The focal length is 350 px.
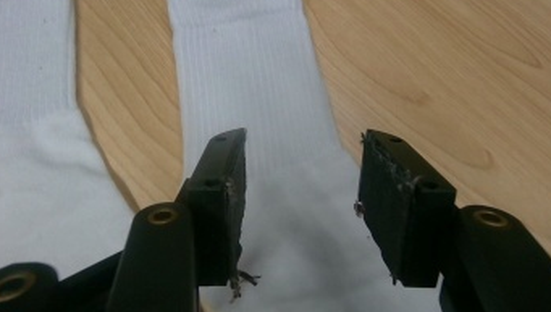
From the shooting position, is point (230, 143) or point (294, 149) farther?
point (294, 149)

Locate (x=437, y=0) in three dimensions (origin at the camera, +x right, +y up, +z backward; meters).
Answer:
(0.091, 0.088, -0.196)

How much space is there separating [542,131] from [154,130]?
18.8cm

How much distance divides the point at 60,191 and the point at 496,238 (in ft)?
0.52

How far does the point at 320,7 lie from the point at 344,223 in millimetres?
118

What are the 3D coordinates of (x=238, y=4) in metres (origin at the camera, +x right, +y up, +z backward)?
(-0.020, 0.082, -0.185)

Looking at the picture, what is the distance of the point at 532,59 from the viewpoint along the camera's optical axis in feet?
0.61

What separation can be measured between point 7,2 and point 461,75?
24.4cm

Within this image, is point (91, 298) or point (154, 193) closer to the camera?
point (91, 298)

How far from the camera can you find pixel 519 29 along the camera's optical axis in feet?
0.63

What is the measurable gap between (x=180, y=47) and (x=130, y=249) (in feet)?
0.46

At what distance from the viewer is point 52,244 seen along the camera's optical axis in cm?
14.4

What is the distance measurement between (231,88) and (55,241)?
102 millimetres

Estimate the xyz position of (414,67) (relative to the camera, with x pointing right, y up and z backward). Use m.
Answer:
(0.072, 0.046, -0.182)

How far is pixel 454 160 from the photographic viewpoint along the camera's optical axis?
166 millimetres

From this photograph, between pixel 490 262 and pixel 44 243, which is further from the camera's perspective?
pixel 44 243

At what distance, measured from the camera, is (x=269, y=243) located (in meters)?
0.15

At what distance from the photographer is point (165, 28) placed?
7.26 inches

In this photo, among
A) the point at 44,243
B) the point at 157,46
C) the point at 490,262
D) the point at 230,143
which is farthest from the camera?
the point at 157,46

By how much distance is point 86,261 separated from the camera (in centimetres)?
14.3

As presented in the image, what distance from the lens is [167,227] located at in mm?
67

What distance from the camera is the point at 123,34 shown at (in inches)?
7.18

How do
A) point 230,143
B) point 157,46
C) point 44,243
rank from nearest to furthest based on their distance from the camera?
point 230,143 → point 44,243 → point 157,46
